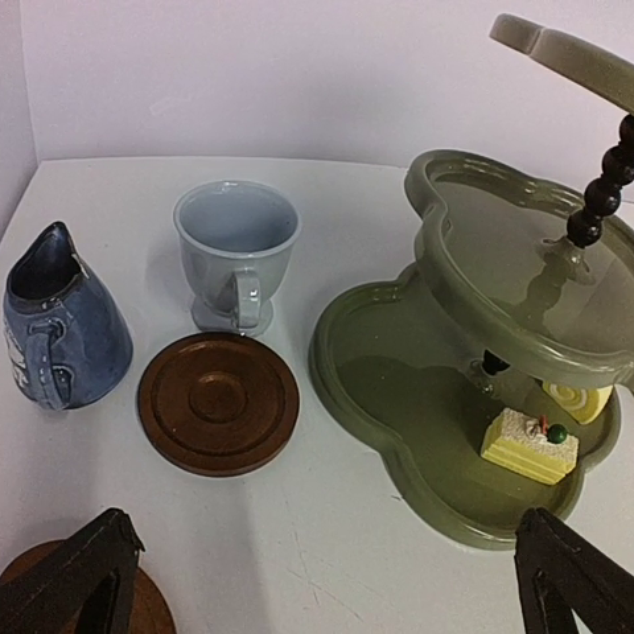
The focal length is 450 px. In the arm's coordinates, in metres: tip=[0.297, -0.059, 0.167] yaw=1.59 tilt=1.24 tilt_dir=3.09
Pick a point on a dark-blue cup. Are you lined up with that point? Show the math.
Dark-blue cup: pixel (70, 349)
Going straight down, the gripper lands at: (268, 614)
Error right in the image ~ -0.137 m
Error up in the image ~ 0.126 m
Image right, in the arm's axes = (cos(yaw), sin(yaw)) = (cos(1.59), sin(1.59)) = (-0.019, 1.000)
Image up, in the arm's axes = (-sin(yaw), cos(yaw)) = (-1.000, -0.019)
Move = error right * image right + error up * image up = -0.137 * (-0.019, 1.000) + 0.126 * (-1.000, -0.019) = (-0.123, -0.139) m
New position = tip + move = (0.297, -0.059) + (-0.123, -0.139) = (0.174, -0.198) m
Length of the move = sqrt((-0.123)**2 + (-0.139)**2) = 0.186 m
Lined up (within 0.02 m)? 0.186 >= 0.02, so no
